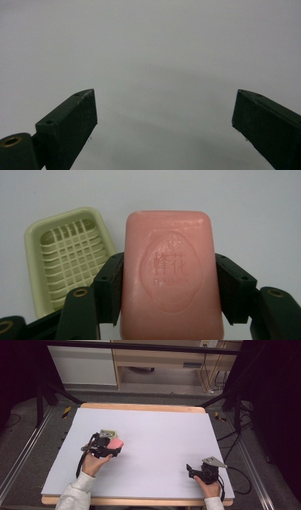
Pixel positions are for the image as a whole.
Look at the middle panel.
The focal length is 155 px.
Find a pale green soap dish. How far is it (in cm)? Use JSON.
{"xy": [67, 255], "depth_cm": 17.7}
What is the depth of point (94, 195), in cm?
23.6
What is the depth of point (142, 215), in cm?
7.9
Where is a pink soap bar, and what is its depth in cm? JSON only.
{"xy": [171, 276], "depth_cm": 7.0}
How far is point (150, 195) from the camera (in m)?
0.240
